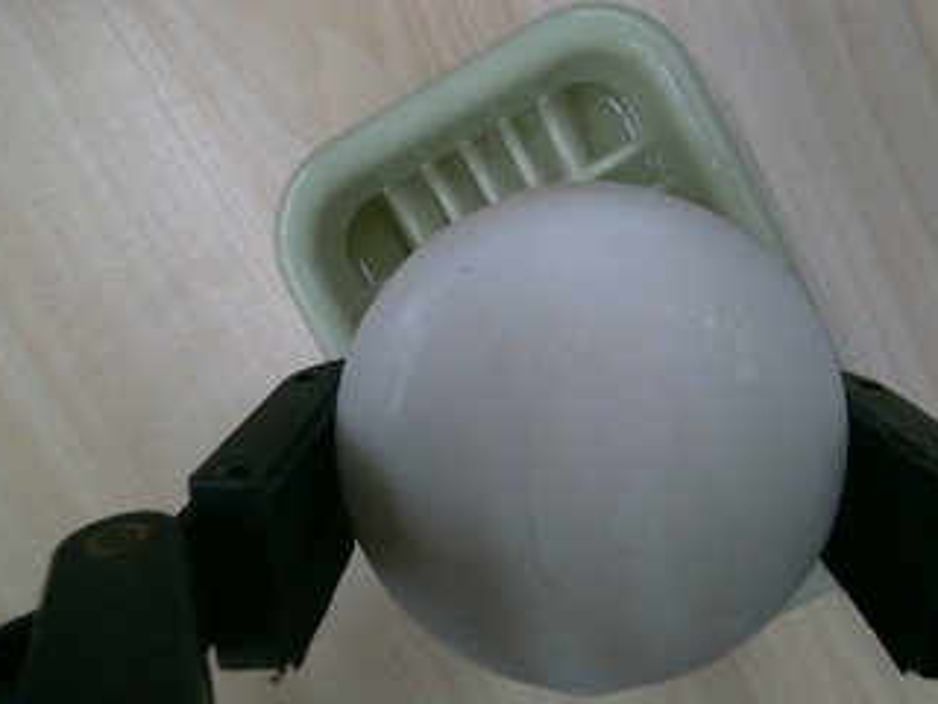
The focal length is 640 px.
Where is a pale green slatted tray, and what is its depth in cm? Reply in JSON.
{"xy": [329, 221], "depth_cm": 12.0}
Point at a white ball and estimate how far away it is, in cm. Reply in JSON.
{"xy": [587, 432], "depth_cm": 7.0}
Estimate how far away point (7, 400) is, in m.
0.157
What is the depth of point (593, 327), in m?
0.070
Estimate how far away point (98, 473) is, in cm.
15.9
